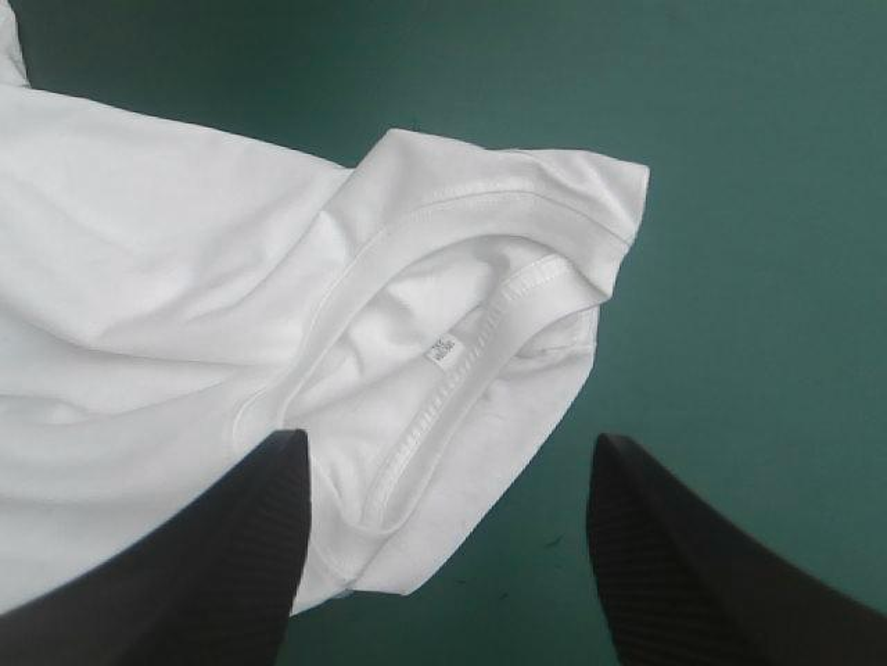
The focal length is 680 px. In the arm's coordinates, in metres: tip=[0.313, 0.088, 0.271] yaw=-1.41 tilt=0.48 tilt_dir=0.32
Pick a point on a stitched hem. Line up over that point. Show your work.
Stitched hem: at (549, 219)
Going straight down, the gripper lands at: (475, 418)
Error right in the image ≈ 0.030 m
Error up in the image ≈ 0.085 m
Image right, in the arm's axes = (cos(yaw), sin(yaw)) = (cos(-1.41), sin(-1.41)) = (0.160, -0.987)
Image up, in the arm's axes = (-sin(yaw), cos(yaw)) = (0.987, 0.160)
Move = error right × image right + error up × image up = 0.030 × (0.160, -0.987) + 0.085 × (0.987, 0.160) = (0.089, -0.016) m
Goal = tip + move = (0.313, 0.088) + (0.089, -0.016) = (0.402, 0.072) m
Distance to move = √(0.089² + (-0.016)²) = 0.090 m
Lined up before moving (within 0.02 m)? 0.090 ≥ 0.02, so no
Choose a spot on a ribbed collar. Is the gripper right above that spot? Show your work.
Ribbed collar: at (415, 430)
Going straight down, the gripper lands at: (475, 418)
Error right in the image ≈ -0.026 m
Error up in the image ≈ -0.006 m
Image right, in the arm's axes = (cos(yaw), sin(yaw)) = (cos(-1.41), sin(-1.41)) = (0.160, -0.987)
Image up, in the arm's axes = (-sin(yaw), cos(yaw)) = (0.987, 0.160)
Move = error right × image right + error up × image up = -0.026 × (0.160, -0.987) + (-0.006) × (0.987, 0.160) = (-0.010, 0.025) m
Goal = tip + move = (0.313, 0.088) + (-0.010, 0.025) = (0.303, 0.113) m
Distance to move = √((-0.010)² + 0.025²) = 0.027 m
Lined up (within 0.02 m)? 0.027 ≥ 0.02, so no
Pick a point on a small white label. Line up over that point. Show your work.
Small white label: at (440, 348)
Going straight down, the gripper lands at: (475, 418)
Error right in the image ≈ -0.016 m
Error up in the image ≈ 0.031 m
Image right, in the arm's axes = (cos(yaw), sin(yaw)) = (cos(-1.41), sin(-1.41)) = (0.160, -0.987)
Image up, in the arm's axes = (-sin(yaw), cos(yaw)) = (0.987, 0.160)
Move = error right × image right + error up × image up = -0.016 × (0.160, -0.987) + 0.031 × (0.987, 0.160) = (0.028, 0.021) m
Goal = tip + move = (0.313, 0.088) + (0.028, 0.021) = (0.341, 0.109) m
Distance to move = √(0.028² + 0.021²) = 0.035 m
Lined up before moving (within 0.02 m)? 0.035 ≥ 0.02, so no
